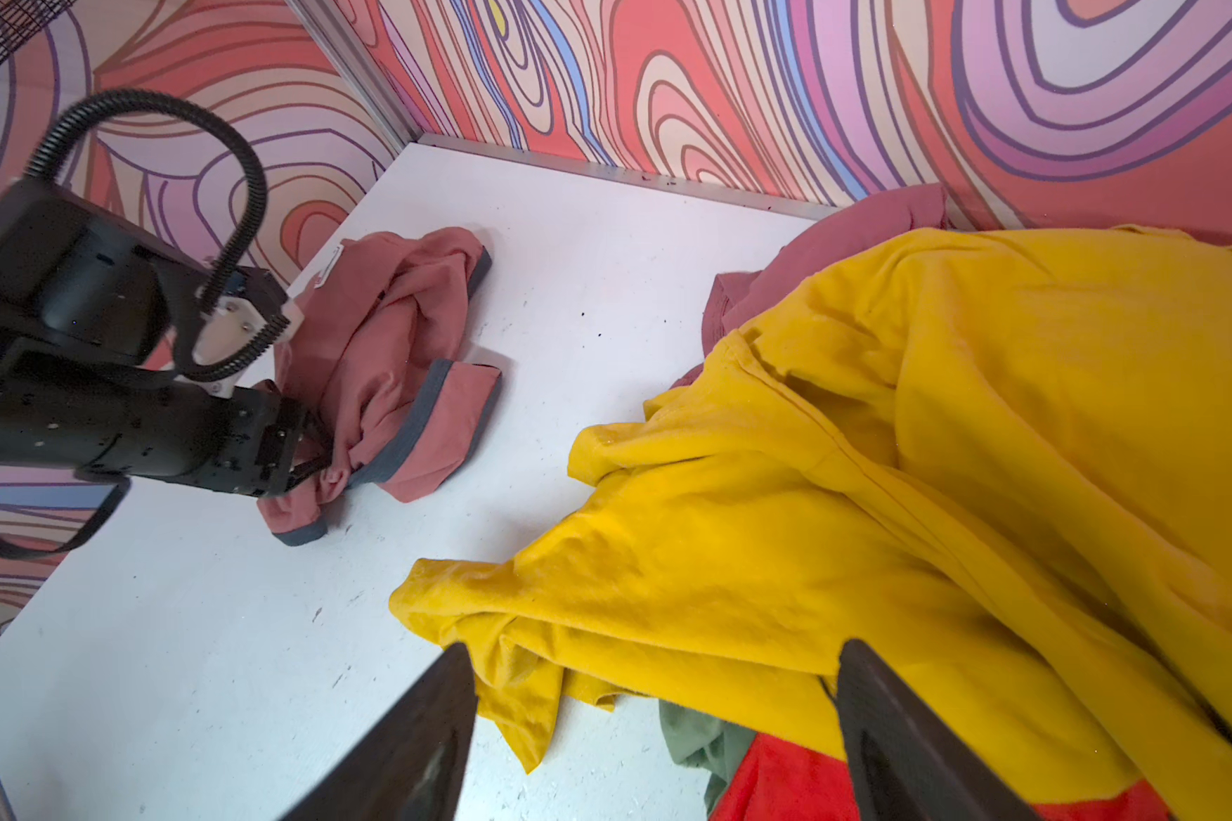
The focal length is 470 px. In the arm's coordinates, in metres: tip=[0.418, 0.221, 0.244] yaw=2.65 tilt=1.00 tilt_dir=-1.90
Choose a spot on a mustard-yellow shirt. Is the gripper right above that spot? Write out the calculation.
Mustard-yellow shirt: pixel (950, 453)
Going straight down, the gripper lands at: (714, 675)
Gap right in the picture ≈ 0.104 m
Gap up in the picture ≈ 0.073 m
Picture right, in the arm's axes = (cos(yaw), sin(yaw)) = (cos(2.65), sin(2.65)) = (-0.882, 0.472)
Picture up, in the arm's axes = (-sin(yaw), cos(yaw)) = (-0.472, -0.882)
Move = gap right · picture right + gap up · picture up = 0.104 · (-0.882, 0.472) + 0.073 · (-0.472, -0.882) = (-0.126, -0.015) m
Goal = tip + move = (0.418, 0.221) + (-0.126, -0.015) = (0.292, 0.206) m
Length of the move = √((-0.126)² + (-0.015)²) = 0.127 m
Lined up (within 0.02 m)? 0.127 ≥ 0.02, so no
